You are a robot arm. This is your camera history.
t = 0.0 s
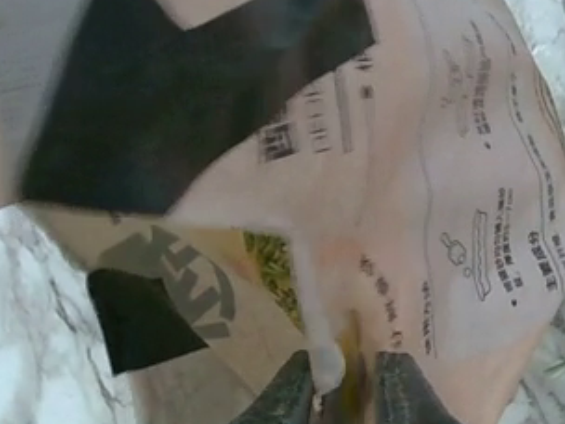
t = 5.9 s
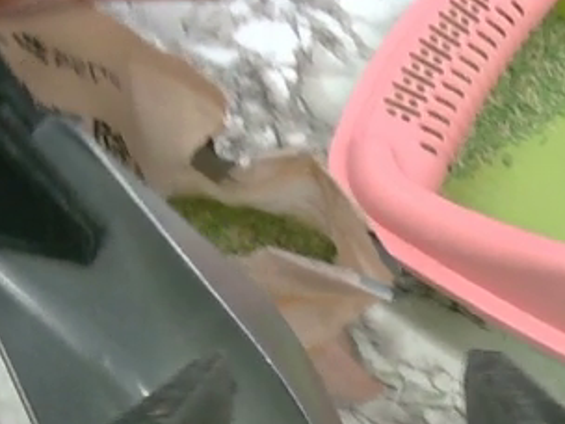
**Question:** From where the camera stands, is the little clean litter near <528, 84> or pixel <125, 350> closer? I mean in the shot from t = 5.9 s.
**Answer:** pixel <125, 350>

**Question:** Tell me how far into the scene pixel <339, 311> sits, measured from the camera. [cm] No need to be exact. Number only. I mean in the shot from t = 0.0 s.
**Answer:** 14

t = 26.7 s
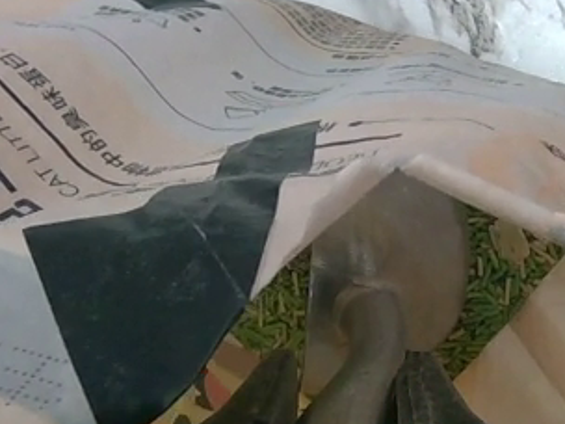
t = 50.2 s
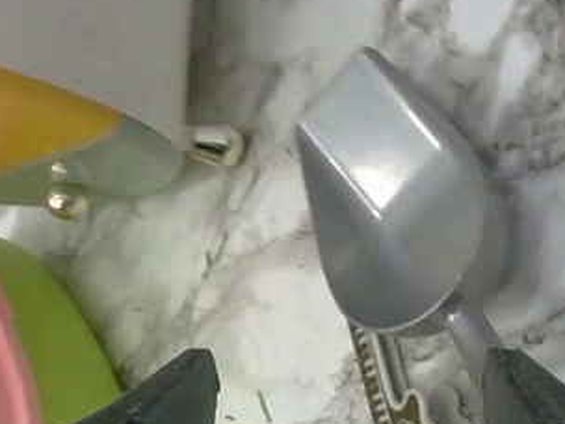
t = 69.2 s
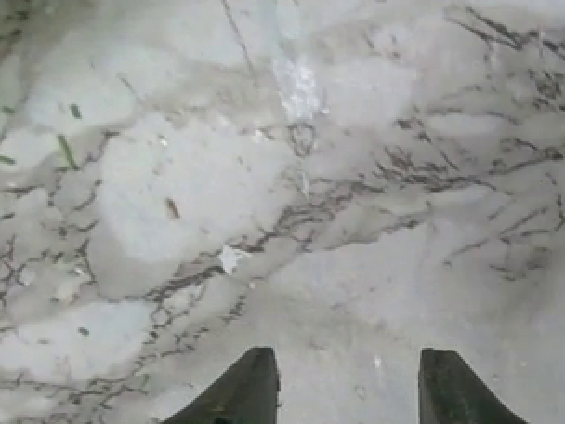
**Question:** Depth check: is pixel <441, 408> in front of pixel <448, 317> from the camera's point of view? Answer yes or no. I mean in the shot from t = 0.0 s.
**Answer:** Yes.

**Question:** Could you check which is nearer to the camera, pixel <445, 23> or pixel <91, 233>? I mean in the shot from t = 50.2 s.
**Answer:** pixel <445, 23>

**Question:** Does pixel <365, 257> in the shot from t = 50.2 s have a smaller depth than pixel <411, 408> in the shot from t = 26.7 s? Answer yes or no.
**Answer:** No.

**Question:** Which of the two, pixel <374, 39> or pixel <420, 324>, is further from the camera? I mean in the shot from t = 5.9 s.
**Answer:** pixel <374, 39>

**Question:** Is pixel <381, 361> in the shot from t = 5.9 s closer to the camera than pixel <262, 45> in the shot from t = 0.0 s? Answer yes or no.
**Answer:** No.

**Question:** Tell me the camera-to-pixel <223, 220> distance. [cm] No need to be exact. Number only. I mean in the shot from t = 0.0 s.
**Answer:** 11

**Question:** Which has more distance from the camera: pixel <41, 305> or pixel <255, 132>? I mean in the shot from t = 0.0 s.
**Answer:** pixel <41, 305>

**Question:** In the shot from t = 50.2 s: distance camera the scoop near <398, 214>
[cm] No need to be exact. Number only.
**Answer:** 29

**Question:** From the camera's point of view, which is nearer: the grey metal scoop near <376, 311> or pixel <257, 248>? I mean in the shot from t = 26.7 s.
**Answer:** pixel <257, 248>

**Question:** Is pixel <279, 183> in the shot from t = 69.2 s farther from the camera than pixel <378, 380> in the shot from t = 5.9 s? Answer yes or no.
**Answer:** No.

